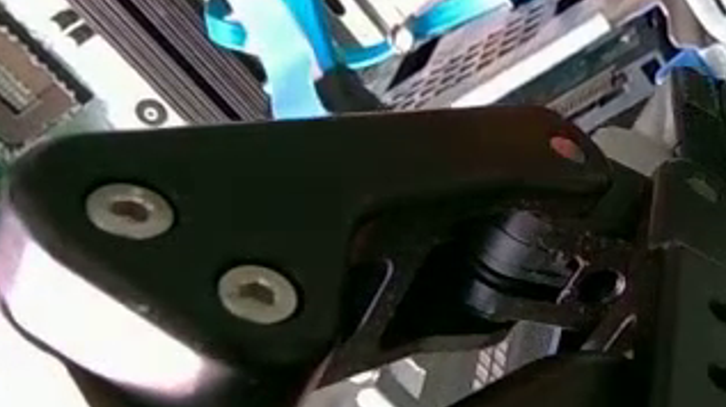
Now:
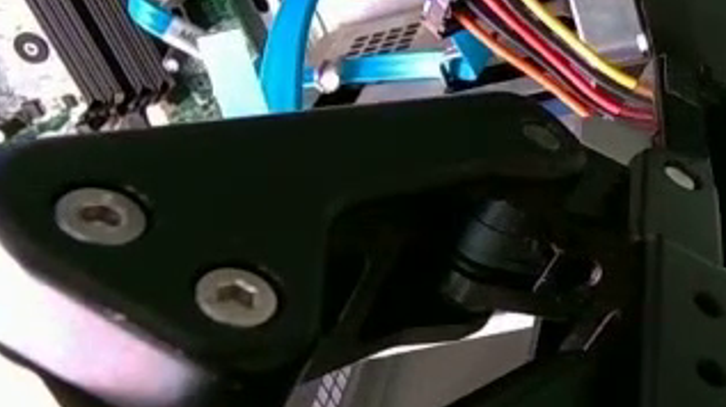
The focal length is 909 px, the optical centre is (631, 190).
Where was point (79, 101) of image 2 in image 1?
hidden
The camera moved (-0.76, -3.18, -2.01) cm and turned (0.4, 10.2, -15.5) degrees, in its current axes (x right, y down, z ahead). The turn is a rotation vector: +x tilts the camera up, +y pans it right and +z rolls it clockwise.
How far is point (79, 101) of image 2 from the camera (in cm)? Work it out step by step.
Same point in image 1: hidden, so can't triangulate
Estimated depth ≈ 34.4 cm
